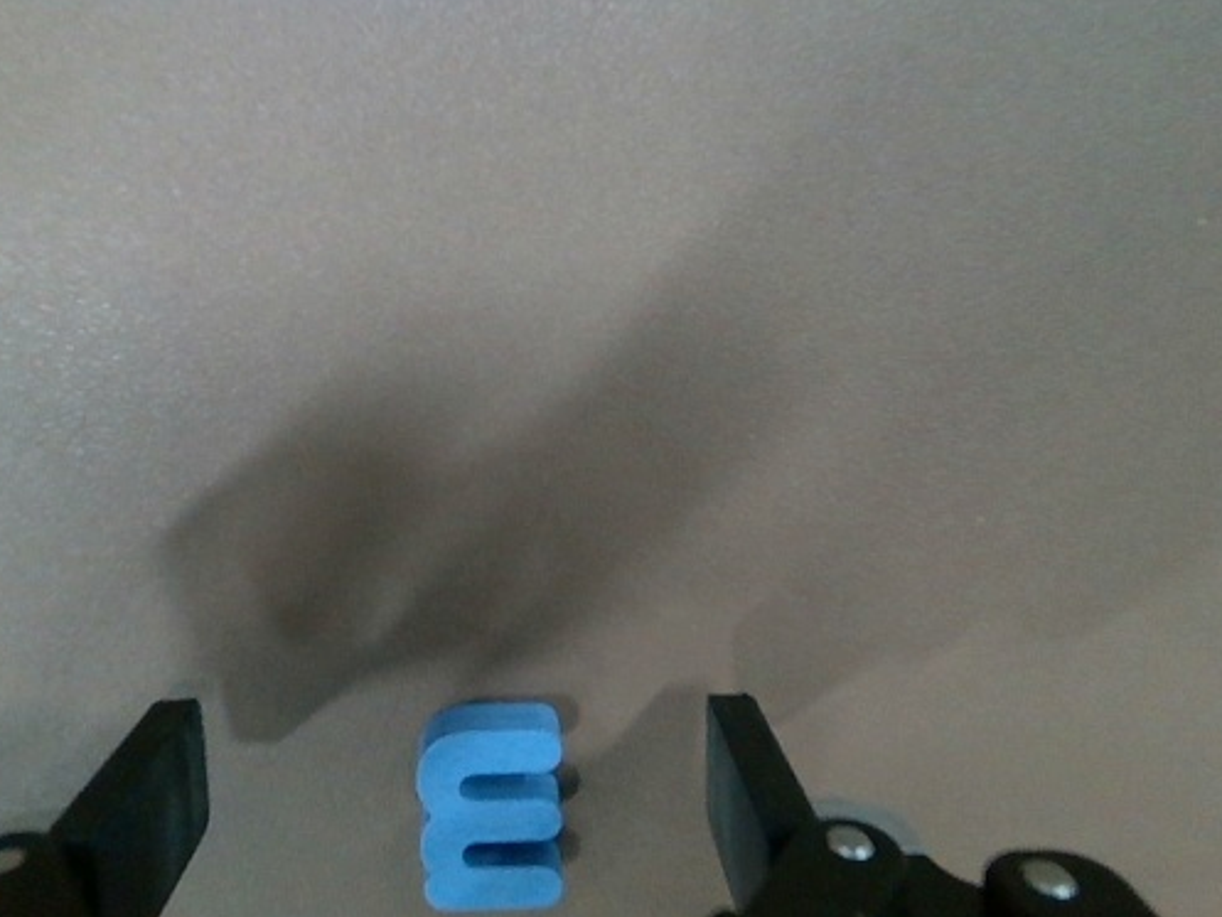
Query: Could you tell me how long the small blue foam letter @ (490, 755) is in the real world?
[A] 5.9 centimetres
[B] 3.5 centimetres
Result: B
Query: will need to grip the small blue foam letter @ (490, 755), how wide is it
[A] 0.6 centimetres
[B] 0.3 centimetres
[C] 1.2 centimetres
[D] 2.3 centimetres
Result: D
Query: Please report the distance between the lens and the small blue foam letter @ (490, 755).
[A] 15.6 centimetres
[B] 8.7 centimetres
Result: A
